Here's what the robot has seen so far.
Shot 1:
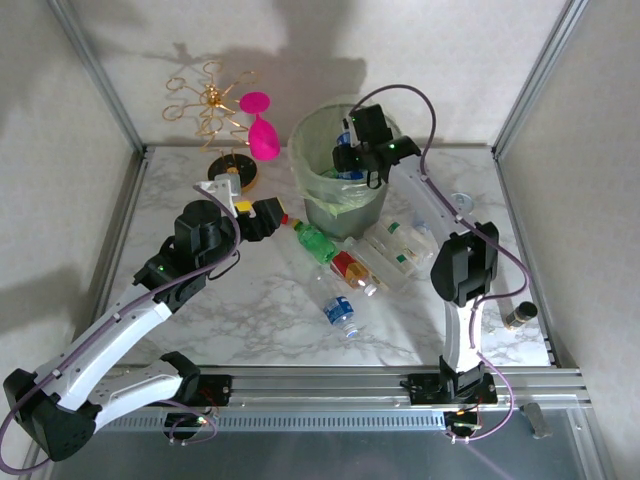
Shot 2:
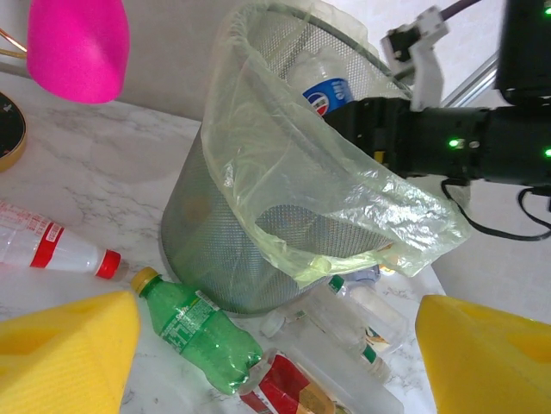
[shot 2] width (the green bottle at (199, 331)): 56 mm
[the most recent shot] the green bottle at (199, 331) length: 159 mm
